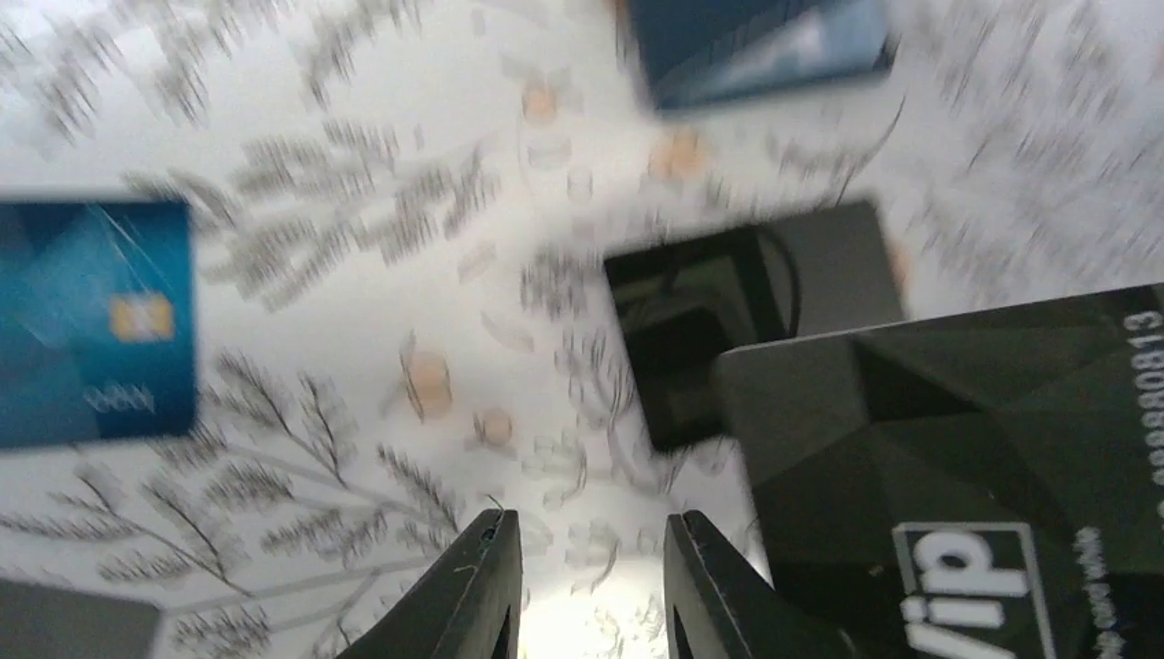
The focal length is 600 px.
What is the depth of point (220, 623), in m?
0.127
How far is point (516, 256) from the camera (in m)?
0.147
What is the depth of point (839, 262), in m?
0.167
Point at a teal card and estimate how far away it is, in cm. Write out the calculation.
Location: (99, 383)
Opposite edges: (98, 202), (98, 440)
Size in pixels = 440 - 202 = 238 px
Actual size ≈ 5.1 cm
Depth = focal length × actual size / size in pixels = 600 × 5.1 / 238 = 12.9 cm
